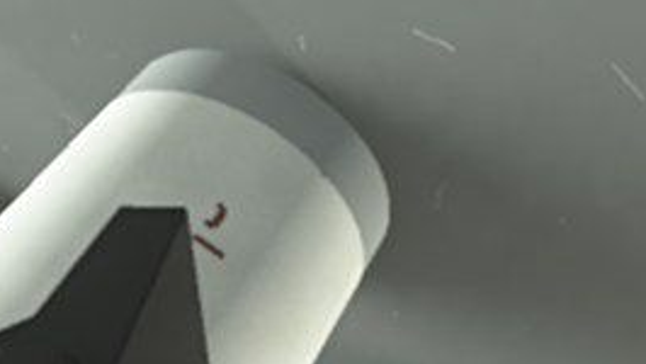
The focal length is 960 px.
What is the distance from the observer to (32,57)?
9.56 inches

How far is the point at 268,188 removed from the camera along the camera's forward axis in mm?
190

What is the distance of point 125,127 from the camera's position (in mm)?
197

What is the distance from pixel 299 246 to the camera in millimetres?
191

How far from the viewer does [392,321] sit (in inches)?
9.96
